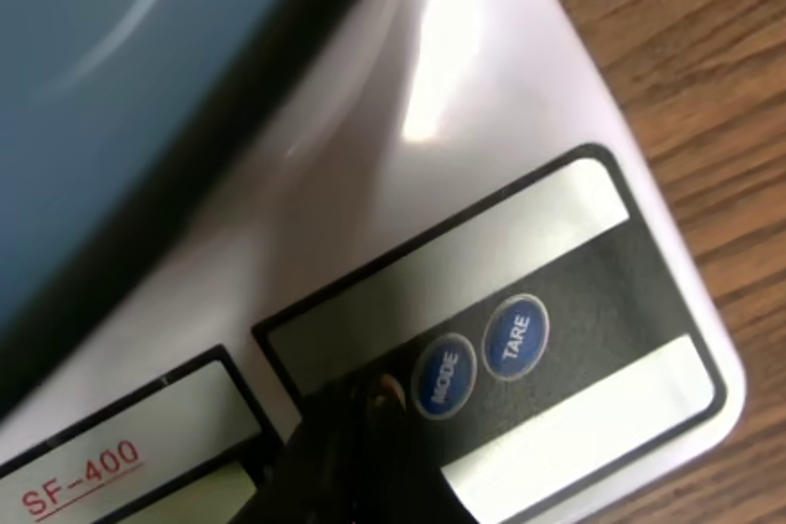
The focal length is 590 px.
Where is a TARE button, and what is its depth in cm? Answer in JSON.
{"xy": [515, 336], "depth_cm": 10.2}
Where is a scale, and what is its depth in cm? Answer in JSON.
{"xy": [431, 243], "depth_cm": 9.9}
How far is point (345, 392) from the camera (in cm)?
9.6
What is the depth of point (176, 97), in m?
0.11
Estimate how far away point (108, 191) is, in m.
0.11
